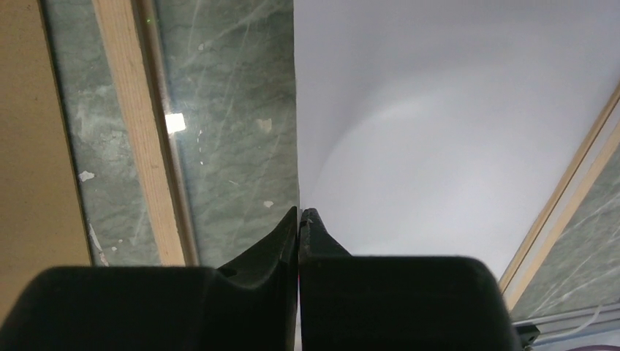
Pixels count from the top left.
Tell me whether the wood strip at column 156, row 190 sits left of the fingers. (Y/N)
Y.
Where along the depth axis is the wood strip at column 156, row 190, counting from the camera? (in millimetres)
181 millimeters.
